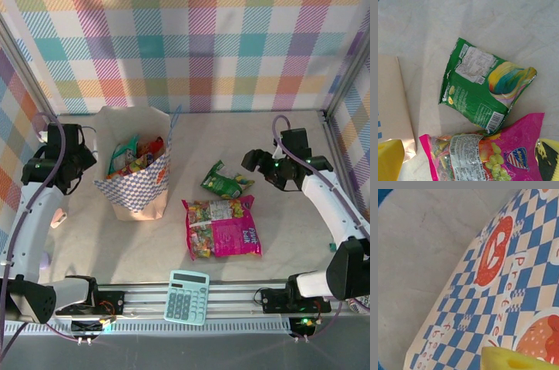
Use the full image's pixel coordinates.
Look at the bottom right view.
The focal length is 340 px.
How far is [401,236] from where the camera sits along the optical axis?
0.369 meters

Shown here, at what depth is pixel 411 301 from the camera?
36.0cm

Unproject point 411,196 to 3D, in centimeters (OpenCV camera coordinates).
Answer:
(-6.6, -9.7, 38.2)

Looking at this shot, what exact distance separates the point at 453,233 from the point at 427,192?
5.8cm

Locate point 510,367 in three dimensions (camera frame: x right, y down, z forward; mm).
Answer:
(9, 20, 80)

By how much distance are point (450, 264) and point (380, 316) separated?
0.097 m

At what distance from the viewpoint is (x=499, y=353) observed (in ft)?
0.290

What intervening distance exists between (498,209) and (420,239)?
109 mm

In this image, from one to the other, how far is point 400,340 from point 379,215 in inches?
5.43

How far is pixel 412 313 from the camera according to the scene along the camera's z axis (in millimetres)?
358

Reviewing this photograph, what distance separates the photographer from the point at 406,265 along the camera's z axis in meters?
0.365

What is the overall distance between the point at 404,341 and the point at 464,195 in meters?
0.185

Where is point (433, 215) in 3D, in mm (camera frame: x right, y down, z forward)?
(-41, -75, 387)

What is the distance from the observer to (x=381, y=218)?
1.196 ft

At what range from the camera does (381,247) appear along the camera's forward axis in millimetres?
359

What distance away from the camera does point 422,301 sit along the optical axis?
0.364 m

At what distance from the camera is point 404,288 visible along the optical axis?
360 millimetres
